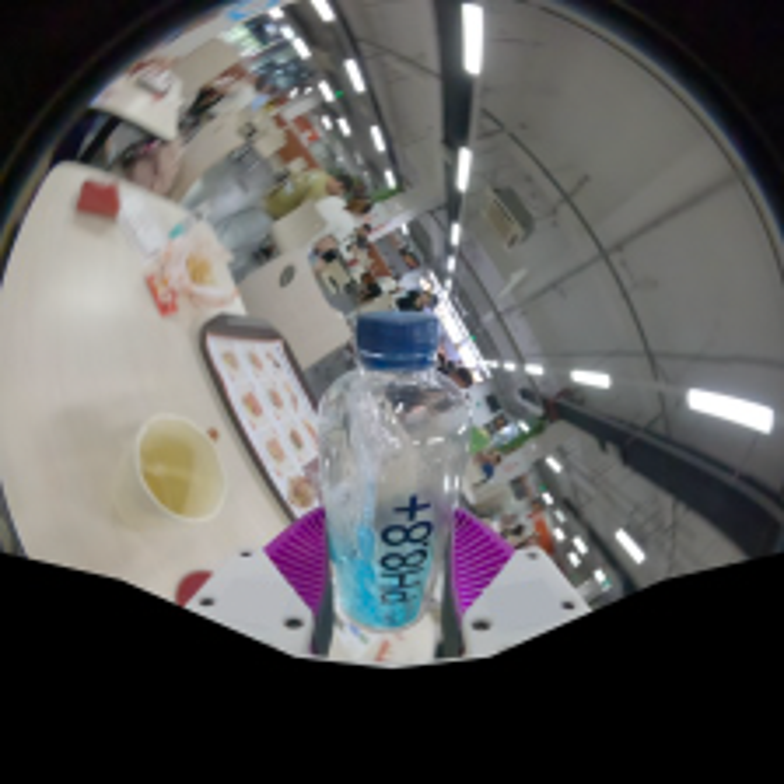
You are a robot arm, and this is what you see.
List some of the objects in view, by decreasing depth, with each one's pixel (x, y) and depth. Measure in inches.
1. ceiling light: [593, 379], 134.2 in
2. red food packet: [166, 299], 14.1 in
3. red round object: [194, 582], 8.2 in

